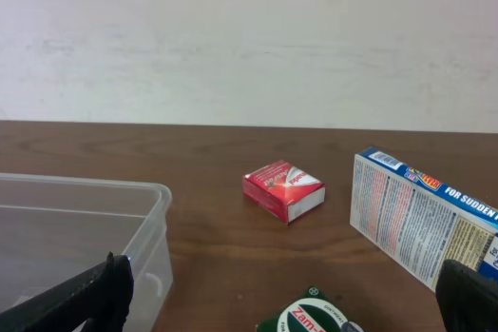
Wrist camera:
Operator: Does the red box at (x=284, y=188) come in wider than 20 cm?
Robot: No
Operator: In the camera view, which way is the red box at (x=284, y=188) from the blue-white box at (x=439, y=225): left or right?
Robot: Left
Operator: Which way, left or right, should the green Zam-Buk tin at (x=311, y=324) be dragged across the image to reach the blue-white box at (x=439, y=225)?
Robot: Right
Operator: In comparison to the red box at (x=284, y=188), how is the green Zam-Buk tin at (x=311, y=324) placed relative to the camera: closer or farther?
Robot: Closer
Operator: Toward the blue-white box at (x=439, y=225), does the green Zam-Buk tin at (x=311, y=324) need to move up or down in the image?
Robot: Up
